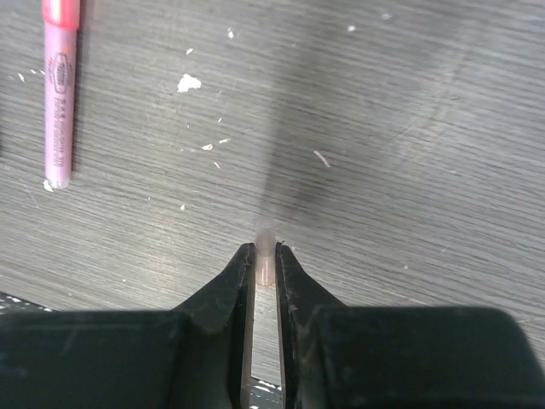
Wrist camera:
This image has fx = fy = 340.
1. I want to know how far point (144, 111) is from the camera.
150 mm
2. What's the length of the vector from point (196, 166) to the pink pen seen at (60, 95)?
65 mm
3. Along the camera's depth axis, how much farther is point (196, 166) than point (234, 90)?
22 mm
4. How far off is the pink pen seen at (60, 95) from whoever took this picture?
143 mm
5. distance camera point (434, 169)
137 mm
